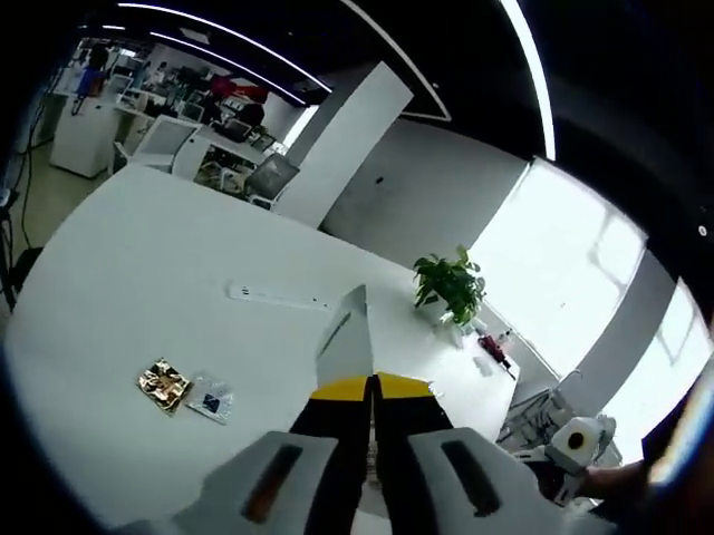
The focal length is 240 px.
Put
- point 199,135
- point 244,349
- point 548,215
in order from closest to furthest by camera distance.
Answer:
point 244,349
point 199,135
point 548,215

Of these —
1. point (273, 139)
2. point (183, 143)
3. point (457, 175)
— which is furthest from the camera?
point (273, 139)

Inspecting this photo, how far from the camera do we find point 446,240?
8.628 ft

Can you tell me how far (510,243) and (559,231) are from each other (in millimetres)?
616

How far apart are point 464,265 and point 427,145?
2.721 meters

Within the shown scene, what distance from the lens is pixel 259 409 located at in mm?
267

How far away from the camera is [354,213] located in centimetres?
360.2

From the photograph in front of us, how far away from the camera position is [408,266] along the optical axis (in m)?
2.870

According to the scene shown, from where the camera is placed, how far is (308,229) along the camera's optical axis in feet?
3.656

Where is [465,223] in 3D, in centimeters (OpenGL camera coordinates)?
(121.4, 50.9, -251.8)

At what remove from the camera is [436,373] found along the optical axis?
0.663 m

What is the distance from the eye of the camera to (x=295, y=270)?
0.686 m

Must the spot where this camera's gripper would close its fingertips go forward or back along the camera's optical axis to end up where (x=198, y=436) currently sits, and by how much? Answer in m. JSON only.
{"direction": "forward", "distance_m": 0.048}

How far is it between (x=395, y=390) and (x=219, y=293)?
1.422 ft

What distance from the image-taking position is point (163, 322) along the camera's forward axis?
26.3 cm

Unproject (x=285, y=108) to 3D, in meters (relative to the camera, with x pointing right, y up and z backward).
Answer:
(-1.795, 3.727, -4.401)

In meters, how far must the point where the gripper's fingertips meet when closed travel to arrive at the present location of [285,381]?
0.286

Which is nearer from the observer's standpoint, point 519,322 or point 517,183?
point 519,322

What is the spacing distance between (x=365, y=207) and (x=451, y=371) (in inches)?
119.99

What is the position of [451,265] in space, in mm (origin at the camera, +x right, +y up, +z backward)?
(414, 6, -1032)

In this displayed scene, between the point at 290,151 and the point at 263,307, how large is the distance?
9.487 feet

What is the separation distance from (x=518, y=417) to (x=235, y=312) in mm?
2516

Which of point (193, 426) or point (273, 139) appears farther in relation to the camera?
point (273, 139)

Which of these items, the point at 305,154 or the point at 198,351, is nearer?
the point at 198,351

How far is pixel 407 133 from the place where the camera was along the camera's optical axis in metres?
3.310

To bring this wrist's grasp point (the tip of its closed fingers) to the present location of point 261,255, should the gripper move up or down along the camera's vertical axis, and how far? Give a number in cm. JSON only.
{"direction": "up", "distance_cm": 8.3}

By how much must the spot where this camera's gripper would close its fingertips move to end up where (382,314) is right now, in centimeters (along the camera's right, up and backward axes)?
(7.4, -11.4, -67.4)
